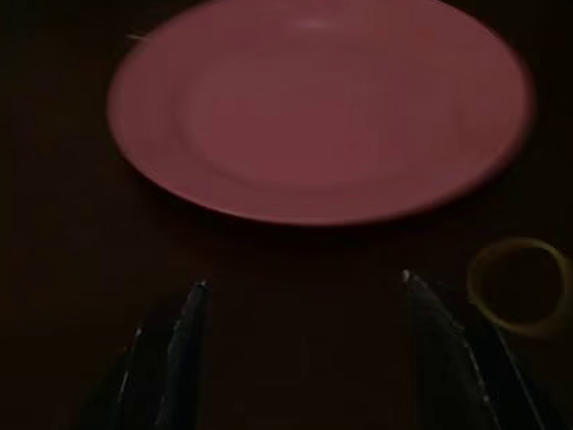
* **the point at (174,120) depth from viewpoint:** 28.5 centimeters
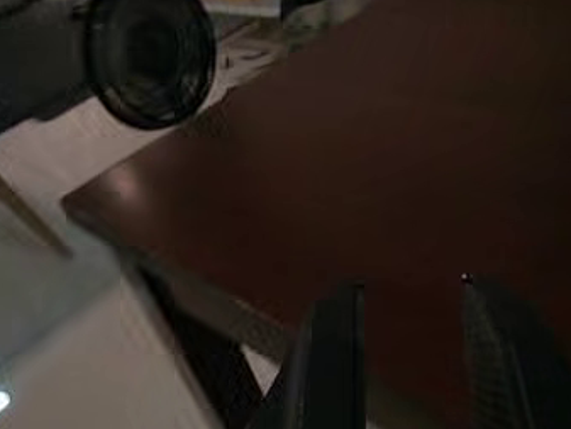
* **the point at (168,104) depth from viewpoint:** 146.2 centimeters
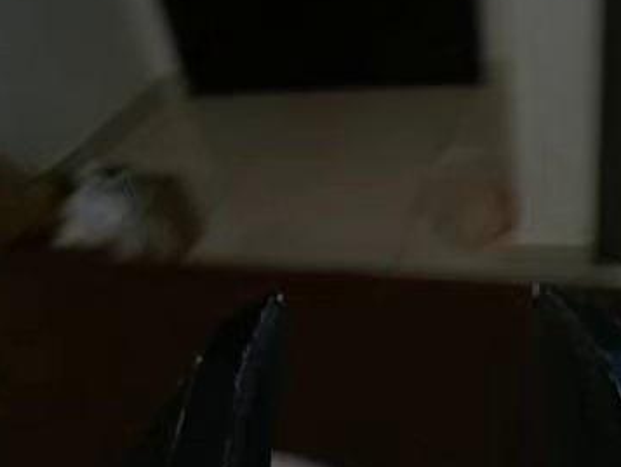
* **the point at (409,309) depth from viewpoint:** 34.2 centimeters
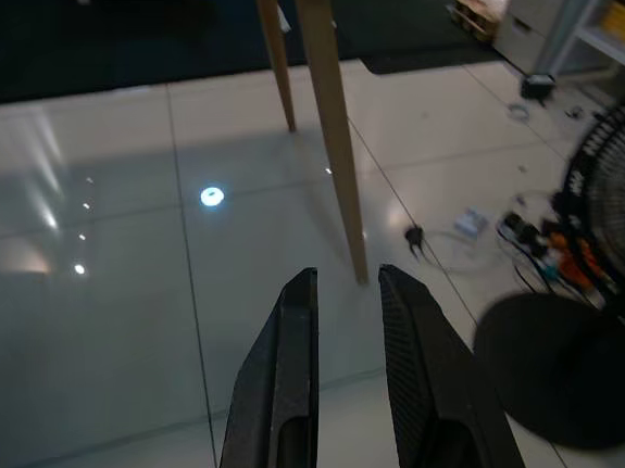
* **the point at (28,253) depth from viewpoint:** 99.6 centimeters
